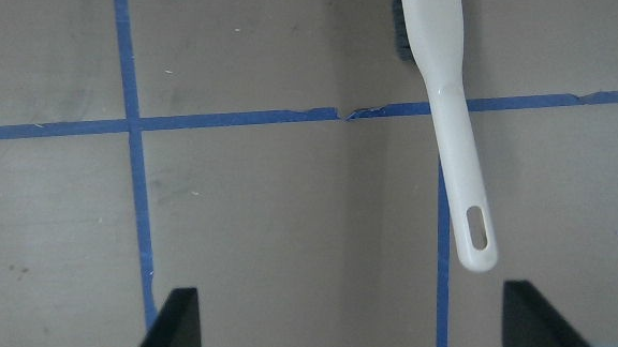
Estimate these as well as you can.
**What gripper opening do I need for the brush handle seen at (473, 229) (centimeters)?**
Roughly 2.2 cm

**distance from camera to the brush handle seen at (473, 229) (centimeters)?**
Roughly 31.3 cm

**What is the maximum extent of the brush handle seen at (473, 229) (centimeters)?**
Roughly 11.9 cm

